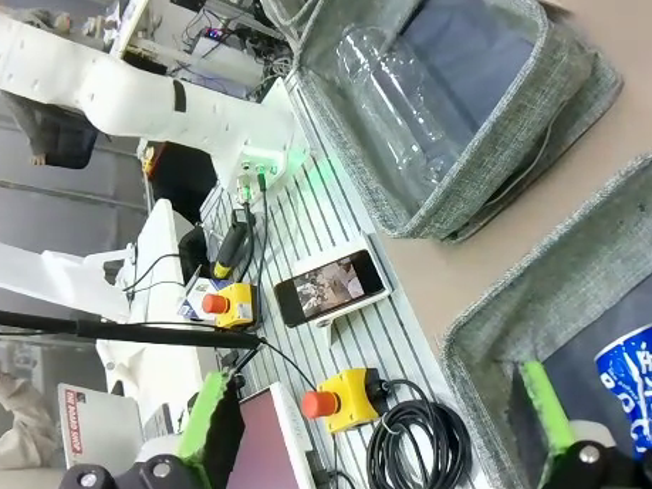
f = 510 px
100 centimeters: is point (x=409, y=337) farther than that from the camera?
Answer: No
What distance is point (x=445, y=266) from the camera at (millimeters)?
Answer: 470 millimeters
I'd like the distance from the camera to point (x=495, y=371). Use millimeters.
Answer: 382 millimeters
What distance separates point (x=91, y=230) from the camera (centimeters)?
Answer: 355.7 centimeters
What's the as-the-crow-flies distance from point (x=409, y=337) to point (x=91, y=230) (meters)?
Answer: 3.435 meters
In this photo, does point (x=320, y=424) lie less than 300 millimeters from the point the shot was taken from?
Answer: No
